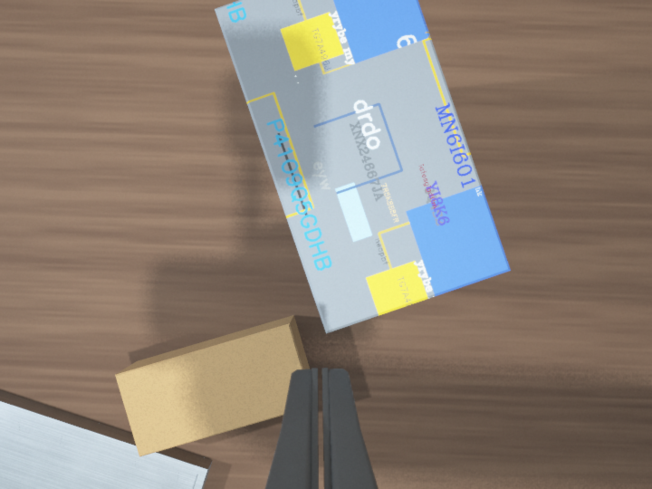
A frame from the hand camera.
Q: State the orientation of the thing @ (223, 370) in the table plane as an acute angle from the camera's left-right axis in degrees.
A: 16 deg.
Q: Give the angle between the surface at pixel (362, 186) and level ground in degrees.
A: 0 deg.
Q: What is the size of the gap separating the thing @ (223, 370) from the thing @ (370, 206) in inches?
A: 1 in.
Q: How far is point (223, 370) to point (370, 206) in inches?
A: 7 in.
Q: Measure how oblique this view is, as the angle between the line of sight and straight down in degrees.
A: 1 deg.
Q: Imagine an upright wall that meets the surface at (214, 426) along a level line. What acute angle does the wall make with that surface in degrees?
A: 90 deg.
